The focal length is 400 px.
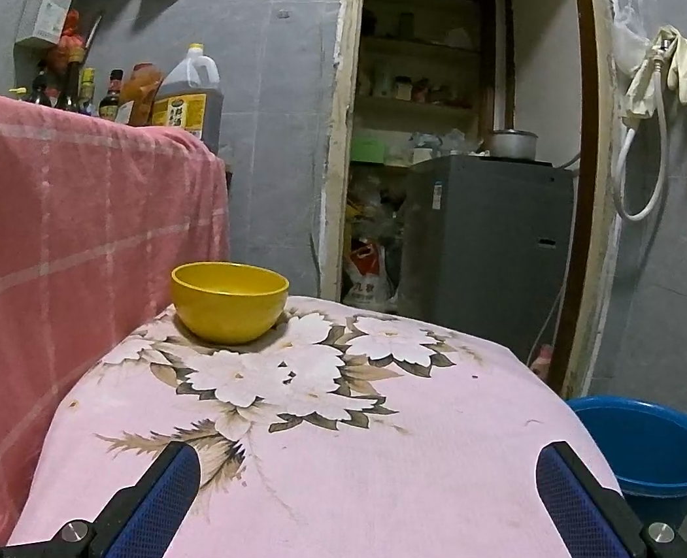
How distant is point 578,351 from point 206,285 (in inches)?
38.47

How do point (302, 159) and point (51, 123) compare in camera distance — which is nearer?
point (51, 123)

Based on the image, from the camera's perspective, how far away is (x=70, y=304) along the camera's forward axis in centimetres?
29.5

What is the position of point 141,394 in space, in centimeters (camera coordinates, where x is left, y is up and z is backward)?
(16.0, -8.6, -27.7)

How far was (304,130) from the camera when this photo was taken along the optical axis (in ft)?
2.748

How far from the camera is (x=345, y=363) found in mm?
407

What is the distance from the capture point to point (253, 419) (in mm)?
276

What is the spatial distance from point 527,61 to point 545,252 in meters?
1.061

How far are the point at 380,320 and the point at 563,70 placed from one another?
1483 millimetres

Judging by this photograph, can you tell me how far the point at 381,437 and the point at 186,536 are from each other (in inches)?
6.35

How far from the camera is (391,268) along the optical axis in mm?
1853

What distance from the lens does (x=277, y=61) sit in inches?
31.58

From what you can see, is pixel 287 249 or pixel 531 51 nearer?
pixel 287 249

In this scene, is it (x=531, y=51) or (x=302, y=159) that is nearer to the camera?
(x=302, y=159)

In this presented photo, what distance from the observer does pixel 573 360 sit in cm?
98.5

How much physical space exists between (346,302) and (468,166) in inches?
34.30

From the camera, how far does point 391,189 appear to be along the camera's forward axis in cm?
179.2

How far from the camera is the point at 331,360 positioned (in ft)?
1.345

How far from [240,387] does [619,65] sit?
1.141 m

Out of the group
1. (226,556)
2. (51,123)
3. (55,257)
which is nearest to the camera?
(226,556)

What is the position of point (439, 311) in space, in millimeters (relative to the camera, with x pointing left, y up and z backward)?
(-317, -104, -1299)

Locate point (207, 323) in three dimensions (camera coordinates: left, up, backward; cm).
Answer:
(14.2, -4.4, -40.0)

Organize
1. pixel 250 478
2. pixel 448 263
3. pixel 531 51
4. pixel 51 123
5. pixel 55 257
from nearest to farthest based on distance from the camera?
1. pixel 250 478
2. pixel 51 123
3. pixel 55 257
4. pixel 448 263
5. pixel 531 51
